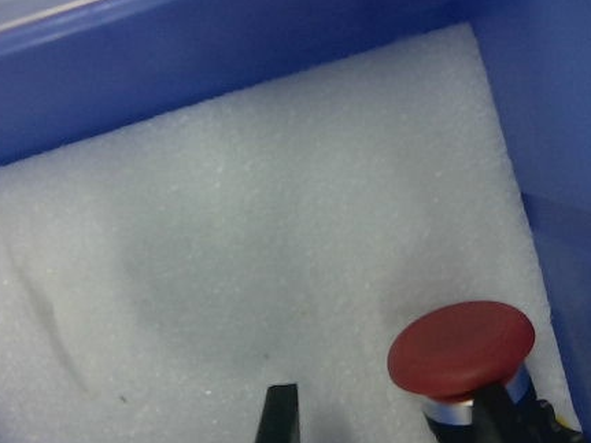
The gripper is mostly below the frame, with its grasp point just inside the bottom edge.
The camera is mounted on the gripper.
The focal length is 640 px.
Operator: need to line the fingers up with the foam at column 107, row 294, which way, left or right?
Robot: left
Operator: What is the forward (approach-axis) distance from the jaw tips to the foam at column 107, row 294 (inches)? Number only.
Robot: 0.6
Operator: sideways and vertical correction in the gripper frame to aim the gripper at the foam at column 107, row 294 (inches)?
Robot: 2.9 left and 1.1 up
